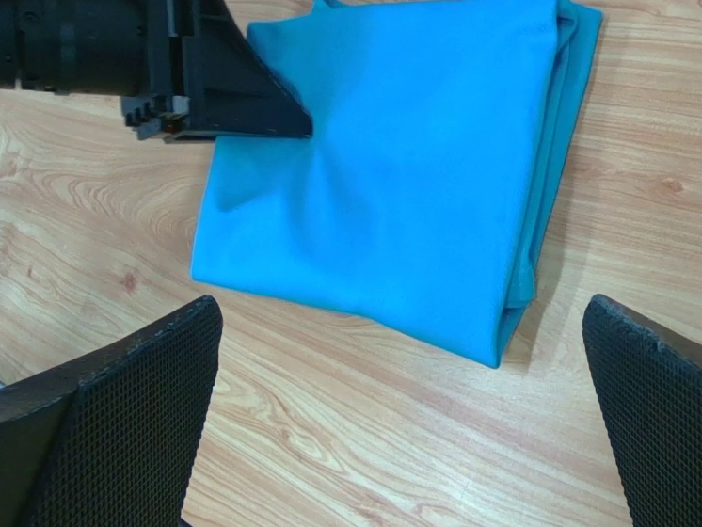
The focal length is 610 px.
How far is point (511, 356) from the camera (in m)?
0.299
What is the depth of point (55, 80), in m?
0.295
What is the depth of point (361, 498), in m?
0.315
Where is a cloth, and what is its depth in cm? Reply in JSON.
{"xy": [375, 219], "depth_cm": 33.3}
